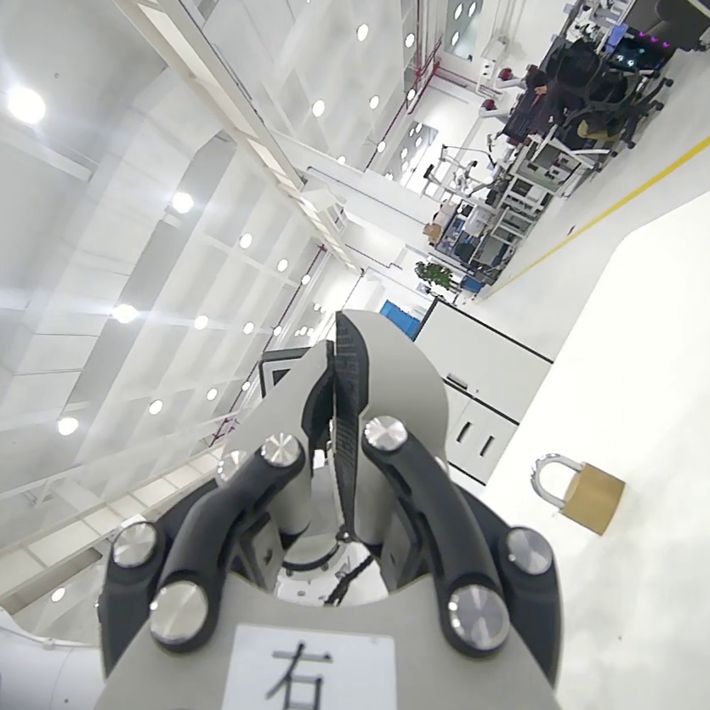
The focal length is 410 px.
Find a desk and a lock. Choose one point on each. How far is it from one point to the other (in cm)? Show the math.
Desk: at (704, 320), depth ≈ 29.0 cm
Lock: at (583, 495), depth ≈ 29.1 cm
Difference across the image ≈ 16.2 cm
Depth difference = 29.1 - 29.0 = 0.1 cm
Straight-line distance = √(difference across the image² + depth difference²) = √(16.2² + 0.1²) = 16.2 cm
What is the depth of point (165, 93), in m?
3.182
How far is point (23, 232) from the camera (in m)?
2.847
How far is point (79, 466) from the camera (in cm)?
436.4
